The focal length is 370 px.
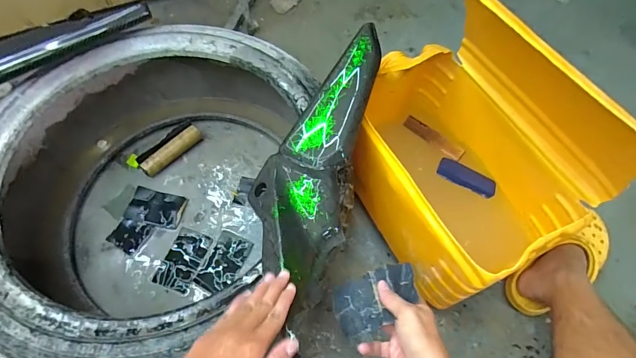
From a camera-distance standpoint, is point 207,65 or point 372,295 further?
point 207,65

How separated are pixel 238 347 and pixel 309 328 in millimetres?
329

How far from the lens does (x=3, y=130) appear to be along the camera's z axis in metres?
0.573

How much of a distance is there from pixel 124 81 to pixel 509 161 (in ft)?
2.539

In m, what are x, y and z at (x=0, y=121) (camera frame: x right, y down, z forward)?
(-0.495, -0.089, 0.577)

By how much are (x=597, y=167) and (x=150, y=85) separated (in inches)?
32.23

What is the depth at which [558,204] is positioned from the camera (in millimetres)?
590

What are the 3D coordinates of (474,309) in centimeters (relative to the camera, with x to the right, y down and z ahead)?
(28.9, 24.0, 68.1)

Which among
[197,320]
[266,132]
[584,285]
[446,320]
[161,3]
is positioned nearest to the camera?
[197,320]

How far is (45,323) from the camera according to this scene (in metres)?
0.444

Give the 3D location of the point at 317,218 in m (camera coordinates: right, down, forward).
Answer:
(-0.001, 0.053, 0.500)

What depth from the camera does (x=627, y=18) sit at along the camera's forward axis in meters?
1.060

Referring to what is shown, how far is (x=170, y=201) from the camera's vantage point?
76.9cm

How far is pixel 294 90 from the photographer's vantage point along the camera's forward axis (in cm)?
62.6

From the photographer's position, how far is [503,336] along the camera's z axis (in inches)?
25.86

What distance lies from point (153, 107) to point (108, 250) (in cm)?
31.7

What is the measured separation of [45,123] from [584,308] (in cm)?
95.4

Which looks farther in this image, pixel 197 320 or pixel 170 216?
pixel 170 216

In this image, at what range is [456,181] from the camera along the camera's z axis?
69.9 centimetres

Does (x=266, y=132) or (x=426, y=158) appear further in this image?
(x=266, y=132)

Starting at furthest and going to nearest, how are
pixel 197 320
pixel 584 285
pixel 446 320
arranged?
pixel 446 320, pixel 584 285, pixel 197 320

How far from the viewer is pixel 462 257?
49.3 cm

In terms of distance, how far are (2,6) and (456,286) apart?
1206 mm
